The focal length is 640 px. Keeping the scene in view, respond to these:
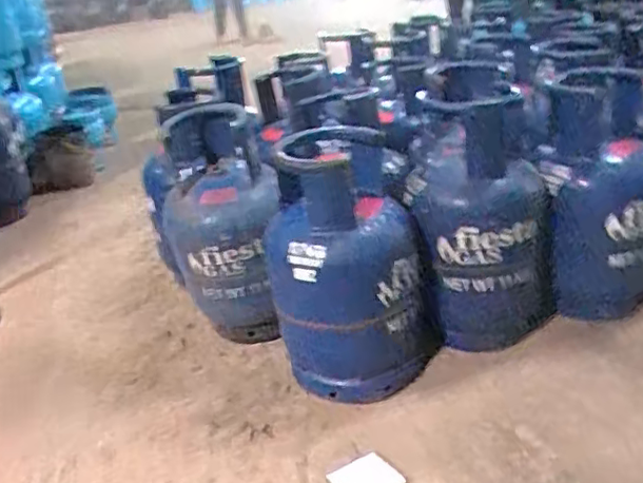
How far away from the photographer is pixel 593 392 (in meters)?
1.290

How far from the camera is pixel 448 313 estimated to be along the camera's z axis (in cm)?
138.6

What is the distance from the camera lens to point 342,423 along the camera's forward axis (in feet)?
4.272

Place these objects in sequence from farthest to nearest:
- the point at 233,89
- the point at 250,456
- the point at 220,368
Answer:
the point at 233,89 > the point at 220,368 > the point at 250,456

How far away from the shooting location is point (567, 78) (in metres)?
1.430

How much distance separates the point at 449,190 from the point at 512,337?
413 mm

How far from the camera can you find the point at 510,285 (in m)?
1.364

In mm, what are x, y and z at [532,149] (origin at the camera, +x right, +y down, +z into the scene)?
(484, -211, 1456)

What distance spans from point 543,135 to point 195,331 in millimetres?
997

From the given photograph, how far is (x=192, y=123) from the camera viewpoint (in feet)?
5.306

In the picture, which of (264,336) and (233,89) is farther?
(233,89)

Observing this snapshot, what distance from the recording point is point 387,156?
1.453 meters

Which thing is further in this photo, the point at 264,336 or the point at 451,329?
the point at 264,336

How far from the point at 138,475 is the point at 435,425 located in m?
0.589

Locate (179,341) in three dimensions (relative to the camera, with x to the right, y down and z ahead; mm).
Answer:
(-376, 264, 1684)

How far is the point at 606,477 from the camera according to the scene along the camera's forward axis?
111.1 cm

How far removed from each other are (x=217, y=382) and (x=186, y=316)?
23.6 centimetres

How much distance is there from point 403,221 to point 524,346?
436mm

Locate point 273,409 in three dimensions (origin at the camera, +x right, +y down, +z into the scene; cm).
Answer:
(-10.6, 37.1, 140.4)

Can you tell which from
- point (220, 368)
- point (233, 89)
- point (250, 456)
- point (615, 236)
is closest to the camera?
point (250, 456)

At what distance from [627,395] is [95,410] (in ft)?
3.867

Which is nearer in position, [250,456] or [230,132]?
[250,456]

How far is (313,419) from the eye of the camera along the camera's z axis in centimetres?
132.0
